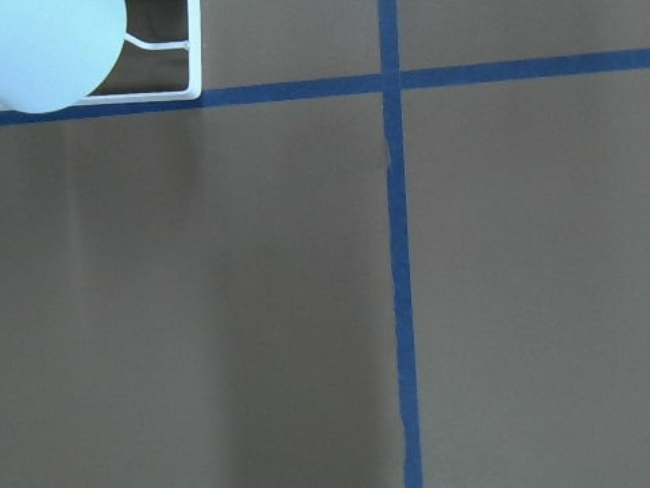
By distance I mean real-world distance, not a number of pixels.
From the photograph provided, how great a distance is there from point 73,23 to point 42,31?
0.044 ft

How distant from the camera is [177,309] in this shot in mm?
356

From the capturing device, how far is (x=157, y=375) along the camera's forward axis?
1.181ft

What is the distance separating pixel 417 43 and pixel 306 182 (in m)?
0.09

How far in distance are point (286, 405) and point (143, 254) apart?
0.12 meters

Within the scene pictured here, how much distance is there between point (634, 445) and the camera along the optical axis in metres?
0.31

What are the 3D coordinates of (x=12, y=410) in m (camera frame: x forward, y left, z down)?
(0.378, 0.184, 0.098)

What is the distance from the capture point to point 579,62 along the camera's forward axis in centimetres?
30.9

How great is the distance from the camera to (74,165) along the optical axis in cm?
36.5

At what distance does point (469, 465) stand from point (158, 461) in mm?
174

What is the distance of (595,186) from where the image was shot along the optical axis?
1.020 feet

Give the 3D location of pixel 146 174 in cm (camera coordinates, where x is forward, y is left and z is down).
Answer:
(35.7, 10.1, -3.9)

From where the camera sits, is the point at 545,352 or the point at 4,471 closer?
the point at 545,352

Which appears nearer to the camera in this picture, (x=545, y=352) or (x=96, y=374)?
(x=545, y=352)

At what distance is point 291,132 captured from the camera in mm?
340

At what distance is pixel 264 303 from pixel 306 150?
0.09 m

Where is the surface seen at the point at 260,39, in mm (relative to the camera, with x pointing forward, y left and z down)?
(340, 35, -112)

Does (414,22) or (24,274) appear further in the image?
(24,274)

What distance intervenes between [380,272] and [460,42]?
0.420ft

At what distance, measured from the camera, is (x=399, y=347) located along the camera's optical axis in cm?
33.3

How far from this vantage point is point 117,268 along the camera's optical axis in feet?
1.19
